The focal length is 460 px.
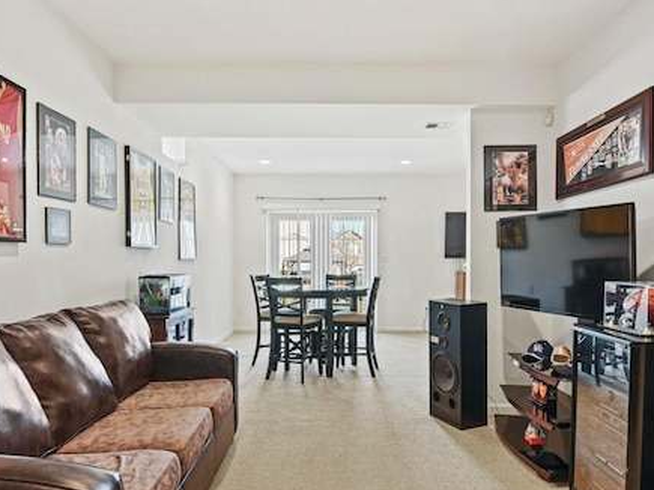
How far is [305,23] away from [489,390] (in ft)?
9.51

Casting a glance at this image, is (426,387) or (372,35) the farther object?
(426,387)

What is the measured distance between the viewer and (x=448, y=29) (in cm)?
298

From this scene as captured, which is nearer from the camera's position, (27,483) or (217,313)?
(27,483)

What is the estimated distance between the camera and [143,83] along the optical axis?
348 cm

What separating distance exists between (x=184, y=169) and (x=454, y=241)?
4.39 m

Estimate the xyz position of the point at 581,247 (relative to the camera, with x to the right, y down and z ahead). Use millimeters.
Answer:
(1383, 17, 2524)

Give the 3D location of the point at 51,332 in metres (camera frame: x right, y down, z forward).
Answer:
(-1.22, 0.39, 2.05)

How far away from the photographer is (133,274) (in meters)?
3.65

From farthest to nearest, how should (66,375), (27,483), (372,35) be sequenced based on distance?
1. (372,35)
2. (66,375)
3. (27,483)

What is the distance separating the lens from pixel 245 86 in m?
3.46

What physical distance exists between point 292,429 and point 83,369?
1.56m

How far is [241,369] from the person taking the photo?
4.92m

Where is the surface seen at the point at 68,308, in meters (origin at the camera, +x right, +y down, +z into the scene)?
(-1.48, 0.37, 2.65)

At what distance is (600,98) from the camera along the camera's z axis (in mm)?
2977

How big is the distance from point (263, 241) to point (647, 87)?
5.77 m

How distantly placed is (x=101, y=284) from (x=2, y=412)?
173 centimetres

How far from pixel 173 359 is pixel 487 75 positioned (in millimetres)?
2954

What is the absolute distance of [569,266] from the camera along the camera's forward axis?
260cm

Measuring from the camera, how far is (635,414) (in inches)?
66.9

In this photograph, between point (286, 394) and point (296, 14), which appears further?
point (286, 394)

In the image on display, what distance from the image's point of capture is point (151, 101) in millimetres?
3478

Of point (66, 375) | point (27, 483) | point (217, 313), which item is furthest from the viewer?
point (217, 313)
